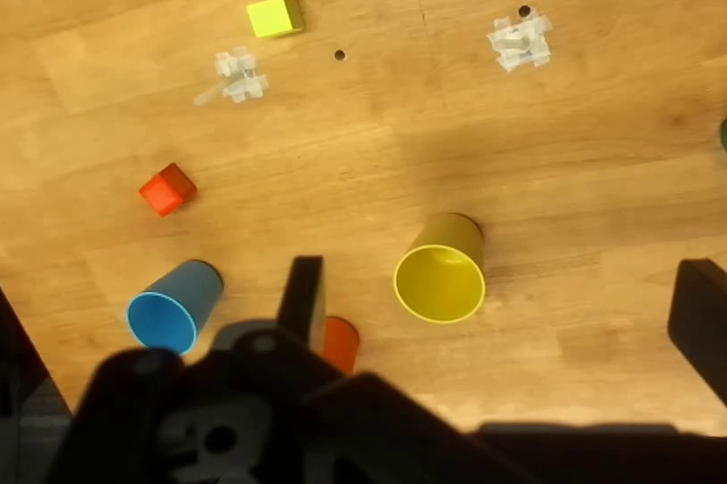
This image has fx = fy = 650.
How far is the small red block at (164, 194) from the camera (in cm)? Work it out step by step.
Physical size: about 4.6 cm
Edges: (151, 207), (186, 175)
Size in the image = sqrt((186 - 151)^2 + (207 - 175)^2) = 47 px
Depth = focal length * physical size / size in the image = 650 * 4.6 / 47 = 63.6 cm
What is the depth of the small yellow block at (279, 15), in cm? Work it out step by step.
Physical size: about 4.4 cm
Edges: (250, 22), (302, 11)
Size in the image = sqrt((302 - 250)^2 + (22 - 11)^2) = 53 px
Depth = focal length * physical size / size in the image = 650 * 4.4 / 53 = 54.0 cm
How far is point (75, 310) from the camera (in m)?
0.790
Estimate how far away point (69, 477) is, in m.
0.084
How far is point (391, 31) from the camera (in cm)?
54.9
